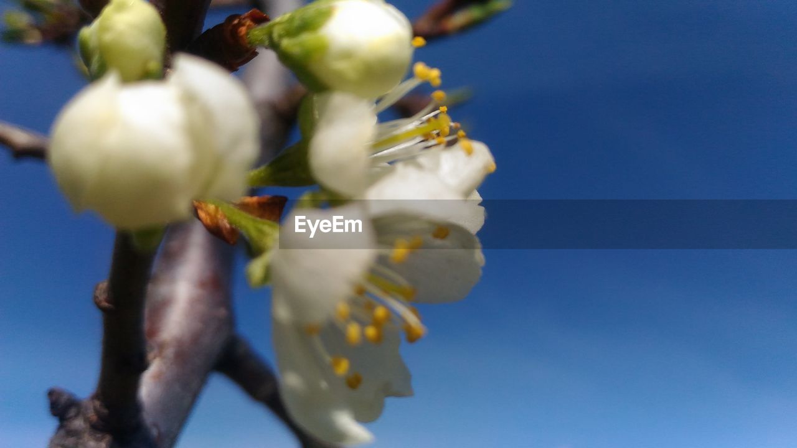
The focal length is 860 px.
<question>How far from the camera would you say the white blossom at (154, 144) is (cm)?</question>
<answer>About 4.7 cm.</answer>
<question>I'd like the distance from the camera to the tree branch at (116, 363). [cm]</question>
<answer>About 7.1 cm.</answer>
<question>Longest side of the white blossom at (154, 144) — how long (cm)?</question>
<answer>About 1.2 cm.</answer>
